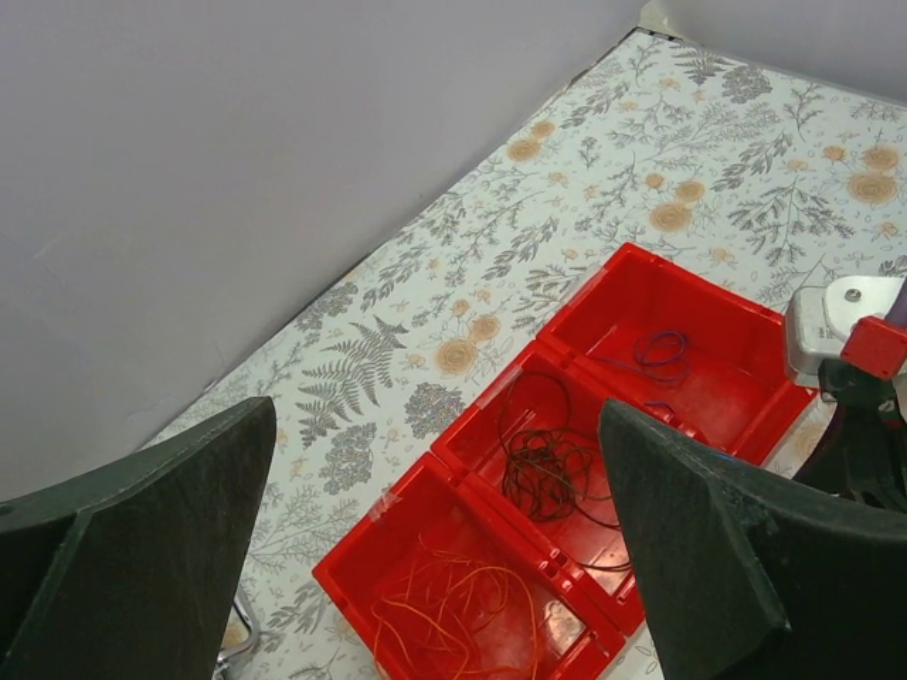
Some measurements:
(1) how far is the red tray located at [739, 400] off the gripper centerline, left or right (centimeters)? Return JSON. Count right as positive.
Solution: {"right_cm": 24.2}
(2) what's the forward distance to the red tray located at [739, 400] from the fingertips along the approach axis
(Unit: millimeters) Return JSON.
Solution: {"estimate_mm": 173}
